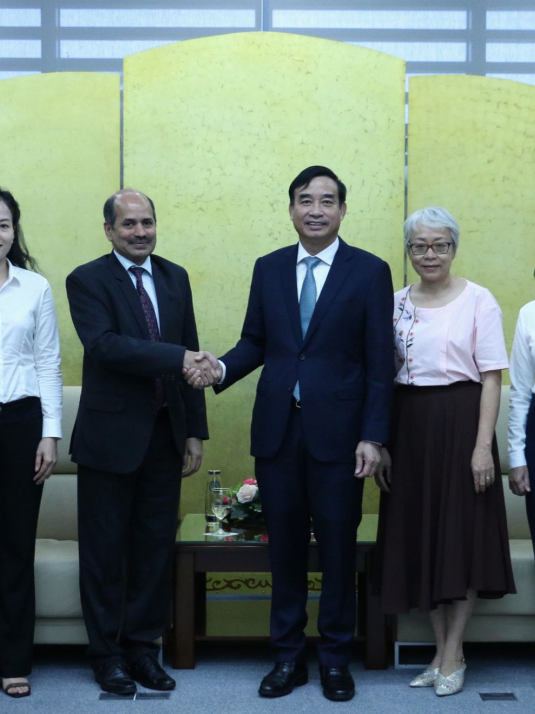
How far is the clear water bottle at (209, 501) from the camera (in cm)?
384.2
